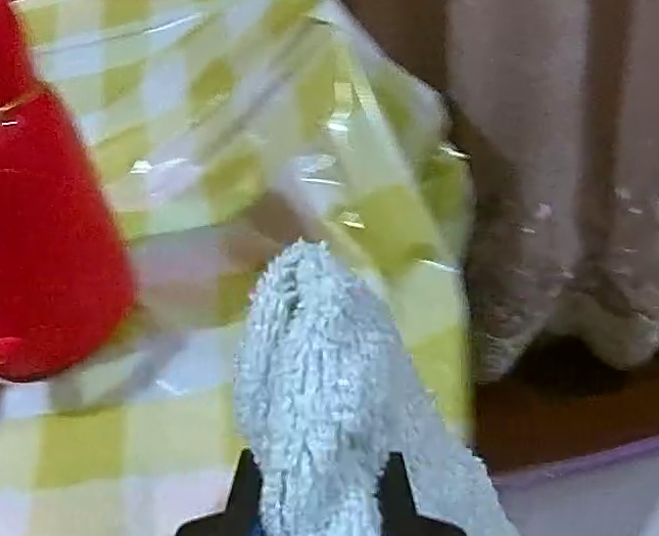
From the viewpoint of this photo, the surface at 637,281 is 35 in away.
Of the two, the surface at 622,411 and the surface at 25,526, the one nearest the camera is the surface at 25,526.
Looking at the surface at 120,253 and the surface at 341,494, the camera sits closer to the surface at 341,494.
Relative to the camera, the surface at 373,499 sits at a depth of 4 in.
